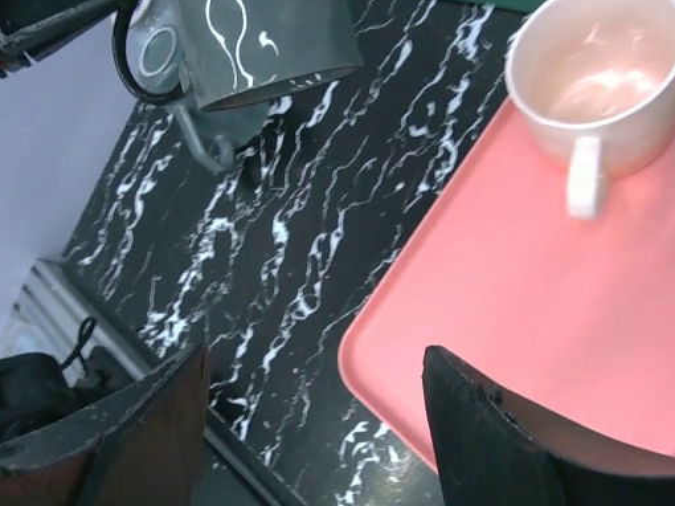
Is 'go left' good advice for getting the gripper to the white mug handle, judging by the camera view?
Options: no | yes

no

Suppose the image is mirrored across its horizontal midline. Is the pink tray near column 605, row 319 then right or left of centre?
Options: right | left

right

